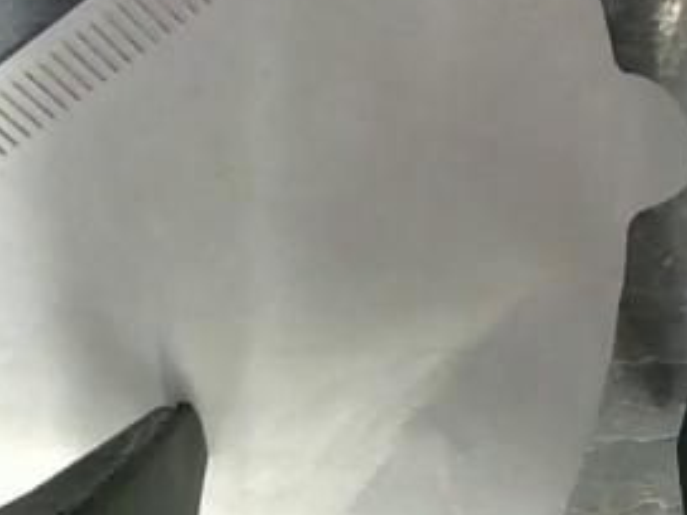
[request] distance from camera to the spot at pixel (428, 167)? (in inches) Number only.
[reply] 5.1
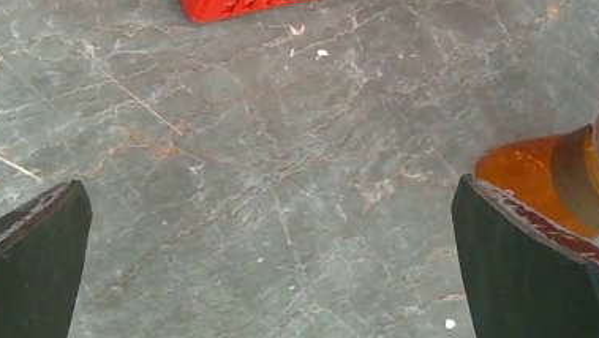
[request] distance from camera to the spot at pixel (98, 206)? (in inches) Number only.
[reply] 15.7
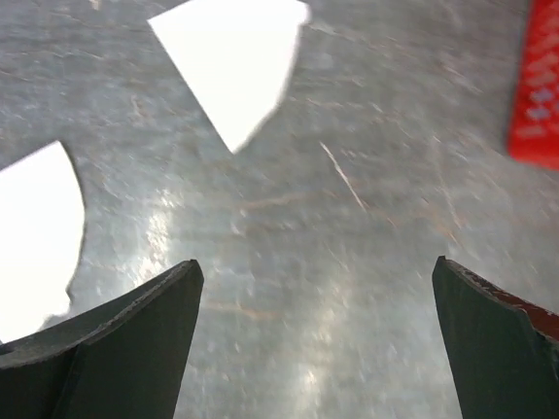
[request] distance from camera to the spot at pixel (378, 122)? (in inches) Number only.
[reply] 14.0
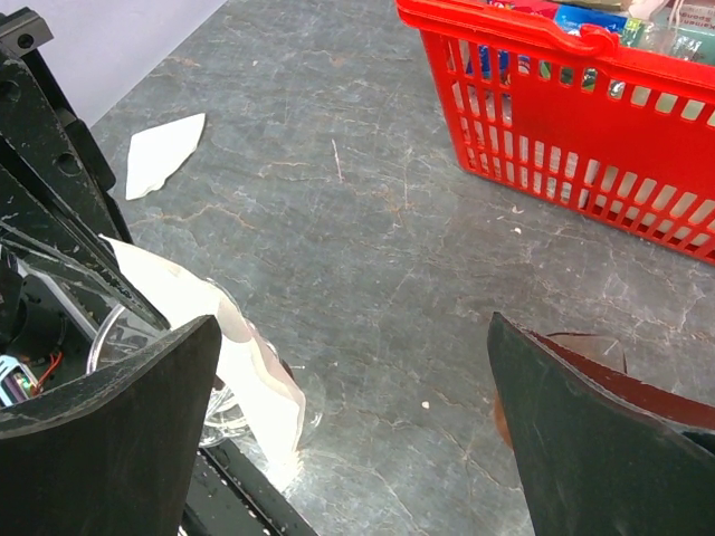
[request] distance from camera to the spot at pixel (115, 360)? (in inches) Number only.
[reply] 12.4
